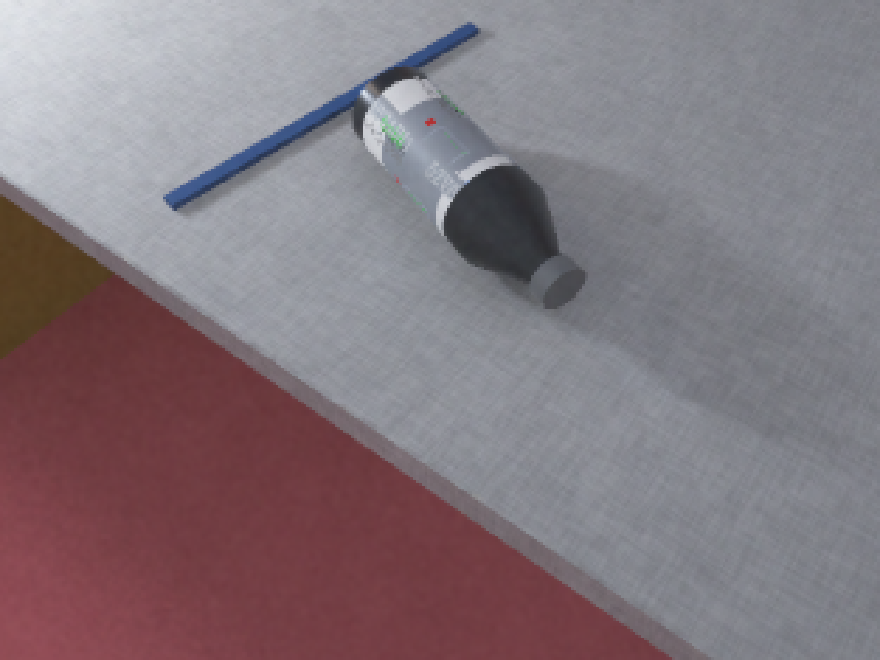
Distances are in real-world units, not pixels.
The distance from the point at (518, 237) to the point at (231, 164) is 222 mm.
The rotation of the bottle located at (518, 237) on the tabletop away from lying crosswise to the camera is 58 degrees.
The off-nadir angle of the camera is 37 degrees.
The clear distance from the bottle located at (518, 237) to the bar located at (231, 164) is 47 mm.
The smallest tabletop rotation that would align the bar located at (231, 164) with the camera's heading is 46 degrees.
